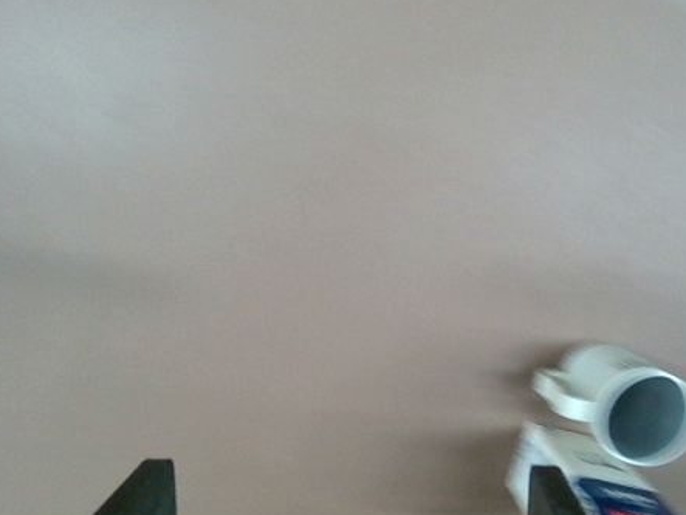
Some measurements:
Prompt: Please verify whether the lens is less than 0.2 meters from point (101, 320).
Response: Nope.

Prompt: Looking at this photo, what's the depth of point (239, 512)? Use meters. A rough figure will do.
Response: About 0.58 meters.

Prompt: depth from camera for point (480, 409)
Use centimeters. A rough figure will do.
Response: About 57 centimeters.

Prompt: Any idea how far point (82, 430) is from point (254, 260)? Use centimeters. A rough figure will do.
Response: About 23 centimeters.

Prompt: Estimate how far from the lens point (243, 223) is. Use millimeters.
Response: About 544 millimeters.

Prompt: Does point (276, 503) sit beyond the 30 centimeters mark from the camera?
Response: Yep.

